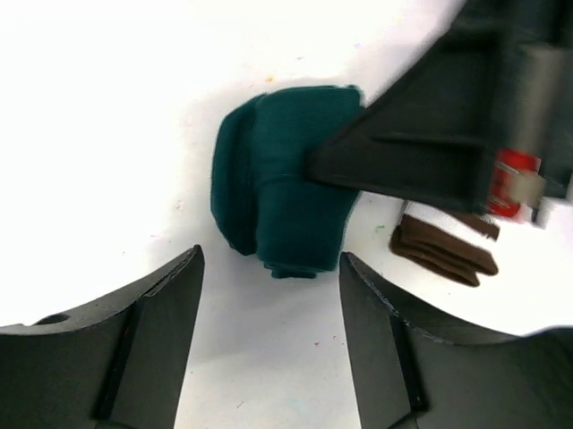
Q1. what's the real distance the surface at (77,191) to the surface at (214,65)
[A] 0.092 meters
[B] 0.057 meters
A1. A

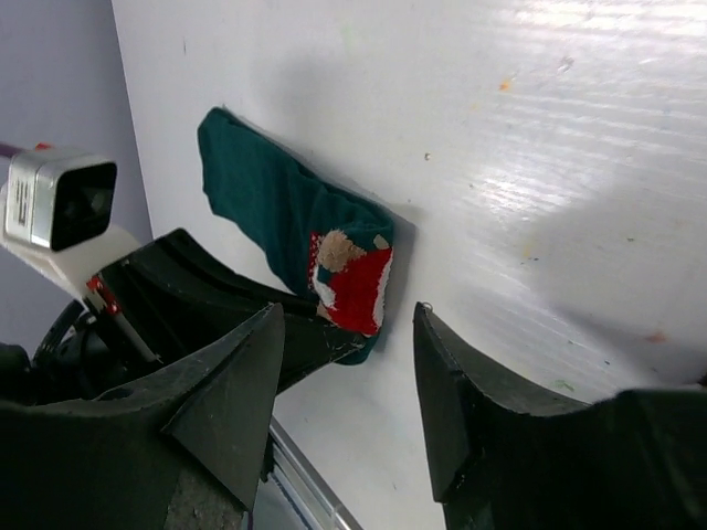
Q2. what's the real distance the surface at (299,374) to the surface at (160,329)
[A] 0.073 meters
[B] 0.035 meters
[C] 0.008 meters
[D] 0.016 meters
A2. A

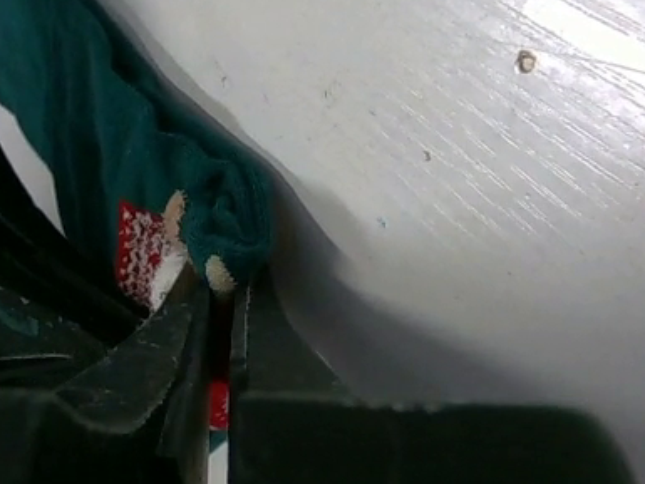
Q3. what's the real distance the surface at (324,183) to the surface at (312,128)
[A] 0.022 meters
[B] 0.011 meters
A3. B

